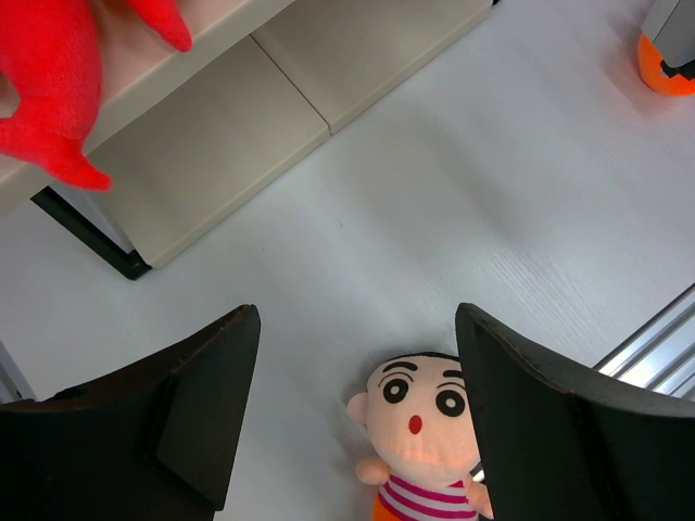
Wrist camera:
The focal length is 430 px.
How far off is the red-orange plush shark at 49,40 from whoever took this picture, in cm? The camera is 18.1 centimetres from the red-orange plush shark at 49,40.
Does the red-orange plush shark at 49,40 lie on the left-hand or right-hand side of the gripper? Left, no doubt.
